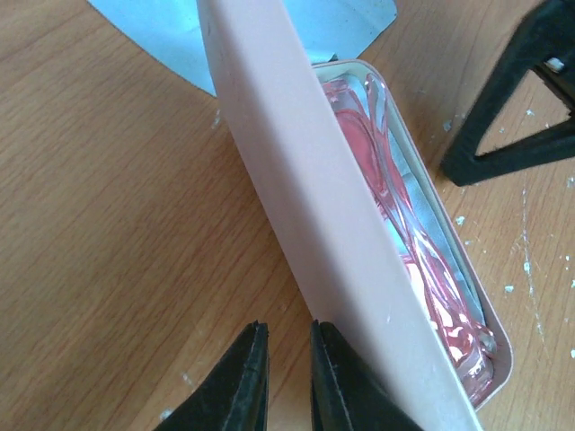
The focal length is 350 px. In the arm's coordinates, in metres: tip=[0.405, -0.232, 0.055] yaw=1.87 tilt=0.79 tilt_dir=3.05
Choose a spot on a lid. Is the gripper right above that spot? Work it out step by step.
Lid: pixel (348, 269)
Spot straight below the gripper: (248, 337)
Error right in the image ≈ 0.003 m
Error up in the image ≈ 0.017 m
Image right, in the arm's axes = (cos(yaw), sin(yaw)) = (cos(1.87), sin(1.87)) = (-0.295, 0.956)
Image up, in the arm's axes = (-sin(yaw), cos(yaw)) = (-0.956, -0.295)
Move = error right × image right + error up × image up = 0.003 × (-0.295, 0.956) + 0.017 × (-0.956, -0.295) = (-0.017, -0.002) m
Target = tip + move = (0.405, -0.232) + (-0.017, -0.002) = (0.388, -0.234) m
Length of the move = √((-0.017)² + (-0.002)²) = 0.017 m
Lined up (within 0.02 m)? 0.017 < 0.02, so yes
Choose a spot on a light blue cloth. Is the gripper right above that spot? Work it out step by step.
Light blue cloth: pixel (340, 27)
Spot straight below the gripper: (248, 337)
Error right in the image ≈ 0.044 m
Error up in the image ≈ 0.157 m
Image right, in the arm's axes = (cos(yaw), sin(yaw)) = (cos(1.87), sin(1.87)) = (-0.295, 0.956)
Image up, in the arm's axes = (-sin(yaw), cos(yaw)) = (-0.956, -0.295)
Move = error right × image right + error up × image up = 0.044 × (-0.295, 0.956) + 0.157 × (-0.956, -0.295) = (-0.163, -0.004) m
Target = tip + move = (0.405, -0.232) + (-0.163, -0.004) = (0.242, -0.236) m
Length of the move = √((-0.163)² + (-0.004)²) = 0.163 m
Lined up (within 0.02 m)? 0.163 ≥ 0.02, so no
